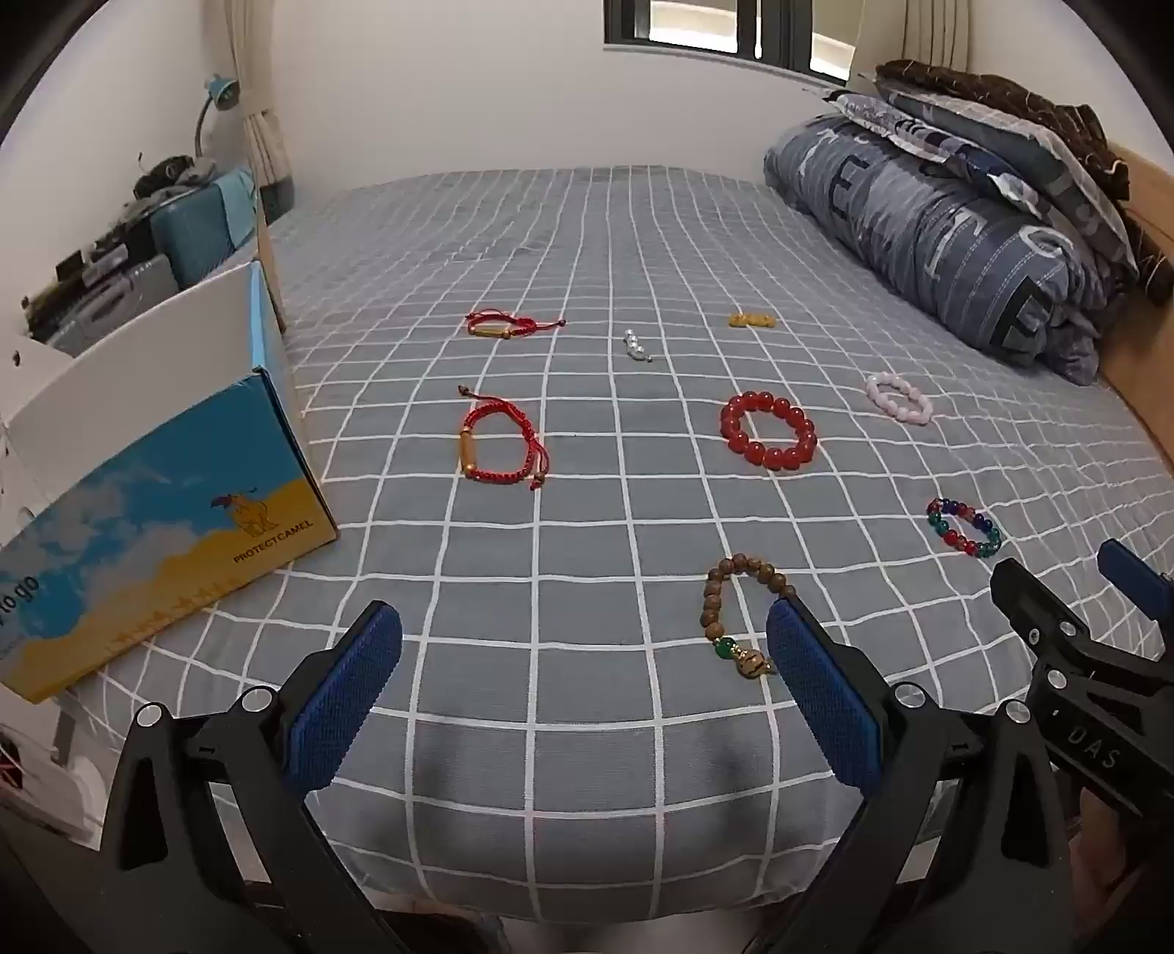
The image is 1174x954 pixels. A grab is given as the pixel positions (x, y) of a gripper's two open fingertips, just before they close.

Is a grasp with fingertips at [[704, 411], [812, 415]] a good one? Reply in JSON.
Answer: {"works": true}

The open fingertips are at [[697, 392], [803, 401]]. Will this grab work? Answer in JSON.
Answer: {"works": false, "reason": "slips"}

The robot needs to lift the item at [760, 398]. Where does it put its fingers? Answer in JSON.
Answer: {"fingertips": [[708, 420], [818, 426]]}

